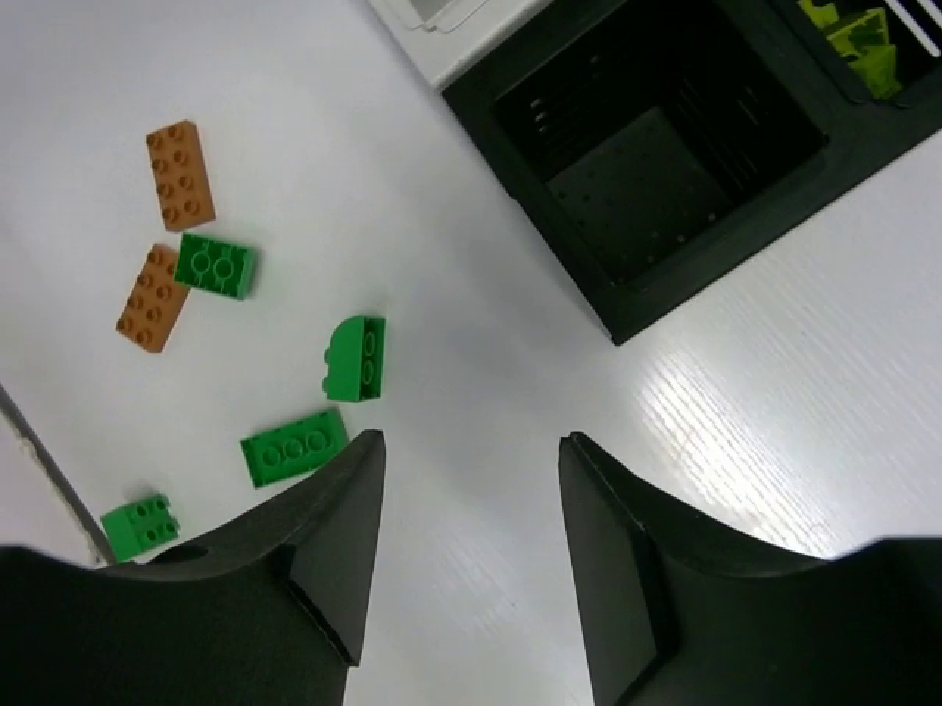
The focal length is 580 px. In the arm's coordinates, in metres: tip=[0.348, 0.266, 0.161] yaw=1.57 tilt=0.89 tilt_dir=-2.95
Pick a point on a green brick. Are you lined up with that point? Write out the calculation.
Green brick: pixel (214, 265)
Spot straight below the gripper: (547, 402)
Offset right in the picture ≈ -0.194 m
Offset up in the picture ≈ 0.082 m
Picture right, in the arm's axes = (cos(yaw), sin(yaw)) = (cos(1.57), sin(1.57)) = (0.001, 1.000)
Picture up, in the arm's axes = (-sin(yaw), cos(yaw)) = (-1.000, 0.001)
Move = offset right × picture right + offset up × picture up = -0.194 × (0.001, 1.000) + 0.082 × (-1.000, 0.001) = (-0.082, -0.194) m
Goal = tip + move = (0.348, 0.266) + (-0.082, -0.194) = (0.266, 0.072) m
Distance to move = √((-0.082)² + (-0.194)²) = 0.211 m
Lined up (within 0.02 m)? 0.211 ≥ 0.02, so no
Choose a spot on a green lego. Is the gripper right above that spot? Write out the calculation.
Green lego: pixel (299, 447)
Spot straight below the gripper: (547, 402)
Offset right in the picture ≈ -0.146 m
Offset up in the picture ≈ -0.027 m
Picture right, in the arm's axes = (cos(yaw), sin(yaw)) = (cos(1.57), sin(1.57)) = (0.001, 1.000)
Picture up, in the arm's axes = (-sin(yaw), cos(yaw)) = (-1.000, 0.001)
Move = offset right × picture right + offset up × picture up = -0.146 × (0.001, 1.000) + (-0.027) × (-1.000, 0.001) = (0.027, -0.146) m
Goal = tip + move = (0.348, 0.266) + (0.027, -0.146) = (0.375, 0.120) m
Distance to move = √(0.027² + (-0.146)²) = 0.148 m
Lined up (within 0.02 m)? 0.148 ≥ 0.02, so no
